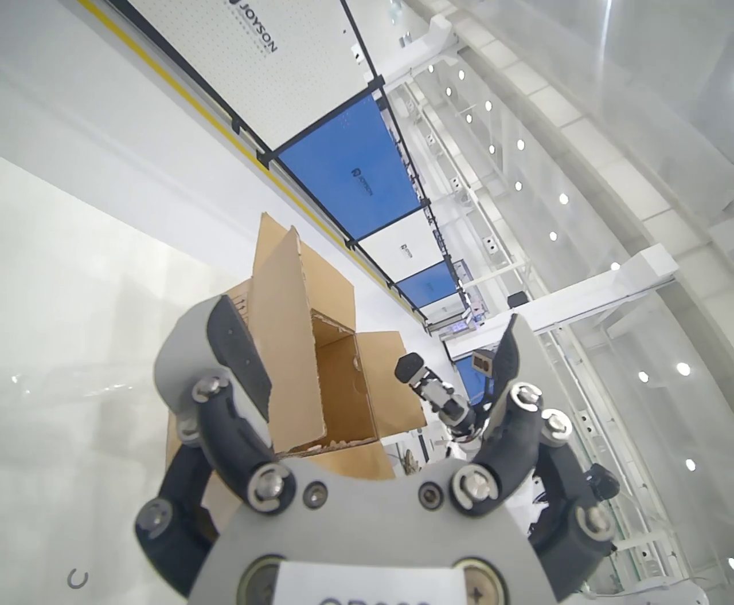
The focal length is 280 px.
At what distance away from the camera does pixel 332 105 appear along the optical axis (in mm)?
2060

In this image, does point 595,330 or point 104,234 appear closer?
point 104,234

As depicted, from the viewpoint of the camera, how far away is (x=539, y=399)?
0.076 metres

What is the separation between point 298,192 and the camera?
274.6 centimetres

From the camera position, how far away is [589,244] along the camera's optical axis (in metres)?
5.351

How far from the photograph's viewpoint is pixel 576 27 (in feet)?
12.790

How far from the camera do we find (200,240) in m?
1.387

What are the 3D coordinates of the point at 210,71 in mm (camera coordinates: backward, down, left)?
(-1693, -1520, 1080)

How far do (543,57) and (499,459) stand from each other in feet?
24.054

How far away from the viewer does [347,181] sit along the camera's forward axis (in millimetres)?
2726

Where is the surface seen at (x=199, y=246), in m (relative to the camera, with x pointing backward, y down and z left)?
(-1.365, -0.288, 0.890)

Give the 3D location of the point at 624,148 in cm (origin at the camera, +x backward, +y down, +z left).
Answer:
(-431.7, -263.5, -425.9)

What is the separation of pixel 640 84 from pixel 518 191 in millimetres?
3246

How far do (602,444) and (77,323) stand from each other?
7907 mm

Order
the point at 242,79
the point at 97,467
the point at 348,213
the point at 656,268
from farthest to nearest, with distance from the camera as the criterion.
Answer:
the point at 656,268 → the point at 348,213 → the point at 242,79 → the point at 97,467

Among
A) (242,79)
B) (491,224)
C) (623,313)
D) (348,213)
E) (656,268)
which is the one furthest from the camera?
(491,224)

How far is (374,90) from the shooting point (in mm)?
2027

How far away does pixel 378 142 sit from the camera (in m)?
2.423

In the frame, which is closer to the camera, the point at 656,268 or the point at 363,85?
the point at 363,85

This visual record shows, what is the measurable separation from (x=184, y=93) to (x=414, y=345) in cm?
420.0

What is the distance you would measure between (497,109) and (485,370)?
769.4cm

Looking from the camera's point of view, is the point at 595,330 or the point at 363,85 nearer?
the point at 363,85

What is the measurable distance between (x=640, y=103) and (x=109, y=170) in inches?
245.73
